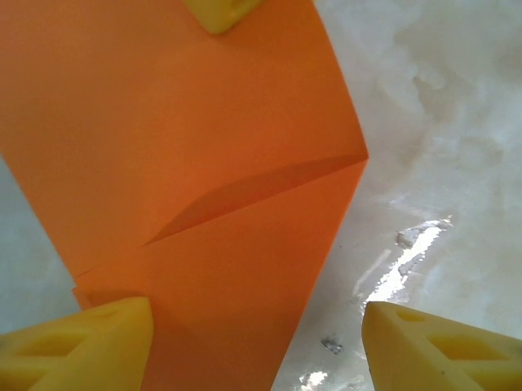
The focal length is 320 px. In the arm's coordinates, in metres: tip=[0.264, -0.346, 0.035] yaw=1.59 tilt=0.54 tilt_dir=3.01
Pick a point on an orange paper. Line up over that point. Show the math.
Orange paper: pixel (188, 162)
Where the gripper would land: (255, 305)
Gap right in the image ≈ -0.023 m
Gap up in the image ≈ 0.047 m
Image right, in the arm's axes = (cos(yaw), sin(yaw)) = (cos(1.59), sin(1.59)) = (-0.019, 1.000)
Image up, in the arm's axes = (-sin(yaw), cos(yaw)) = (-1.000, -0.019)
Move = gap right × image right + gap up × image up = -0.023 × (-0.019, 1.000) + 0.047 × (-1.000, -0.019) = (-0.047, -0.024) m
New position = tip + move = (0.264, -0.346) + (-0.047, -0.024) = (0.217, -0.370) m
Distance to move = √((-0.047)² + (-0.024)²) = 0.053 m
Lined up to begin with (within 0.02 m)? 0.053 ≥ 0.02, so no
